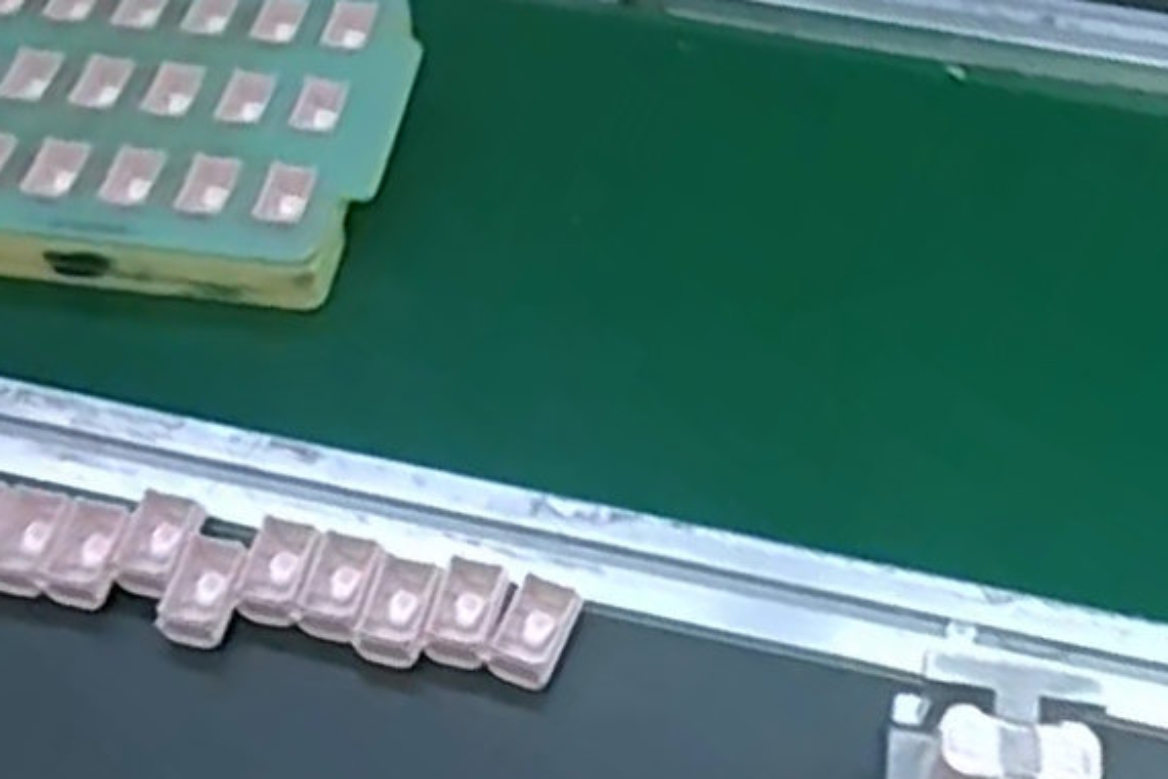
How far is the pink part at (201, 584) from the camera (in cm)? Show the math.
Endpoints: (220, 537), (182, 646)
Actual span: about 3.8 cm
Span in pixels = sqrt((220 - 182)^2 + (646 - 537)^2) = 115 px
Focal length: about 1400 px
Distance from the camera = focal length * actual span / span in pixels = 1400 * 3.8 / 115 = 46.3 cm
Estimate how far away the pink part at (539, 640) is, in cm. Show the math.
Endpoints: (555, 583), (511, 684)
Actual span: about 3.6 cm
Span in pixels = sqrt((555 - 511)^2 + (684 - 583)^2) = 110 px
Distance from the camera = focal length * actual span / span in pixels = 1400 * 3.6 / 110 = 45.8 cm
